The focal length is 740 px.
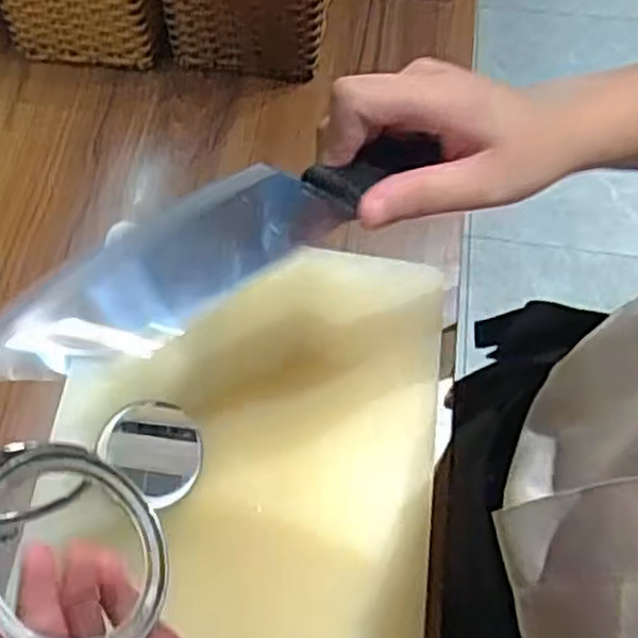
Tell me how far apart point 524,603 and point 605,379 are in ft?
0.33

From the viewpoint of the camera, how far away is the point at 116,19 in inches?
21.73

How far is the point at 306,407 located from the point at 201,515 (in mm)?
99

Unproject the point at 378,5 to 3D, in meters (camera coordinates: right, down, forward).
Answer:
(0.050, -0.275, 0.647)

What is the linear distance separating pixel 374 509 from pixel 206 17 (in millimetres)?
378

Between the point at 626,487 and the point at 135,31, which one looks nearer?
the point at 626,487

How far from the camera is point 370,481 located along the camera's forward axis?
48.9 centimetres

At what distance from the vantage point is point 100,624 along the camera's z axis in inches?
9.84

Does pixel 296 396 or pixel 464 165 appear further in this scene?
pixel 296 396

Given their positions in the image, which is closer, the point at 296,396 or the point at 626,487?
the point at 626,487

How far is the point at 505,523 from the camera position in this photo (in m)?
0.35

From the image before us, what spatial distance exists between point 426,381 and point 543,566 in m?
0.20

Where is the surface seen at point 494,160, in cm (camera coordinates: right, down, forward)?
(6.8, -6.4, 30.8)

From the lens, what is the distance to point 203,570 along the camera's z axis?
1.504 feet

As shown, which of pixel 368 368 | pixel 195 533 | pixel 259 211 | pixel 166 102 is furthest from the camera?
pixel 166 102

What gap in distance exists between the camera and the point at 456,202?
310 mm

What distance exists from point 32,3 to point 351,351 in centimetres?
36.3

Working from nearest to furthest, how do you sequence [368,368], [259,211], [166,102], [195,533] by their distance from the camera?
[259,211] → [195,533] → [368,368] → [166,102]

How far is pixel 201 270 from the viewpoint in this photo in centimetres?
29.6

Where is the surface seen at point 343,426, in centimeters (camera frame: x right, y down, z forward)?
(1.4, 7.0, 50.9)

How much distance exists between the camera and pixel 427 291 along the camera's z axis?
547 millimetres

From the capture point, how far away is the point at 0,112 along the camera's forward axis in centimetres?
57.2

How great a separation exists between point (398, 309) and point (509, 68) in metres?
1.28
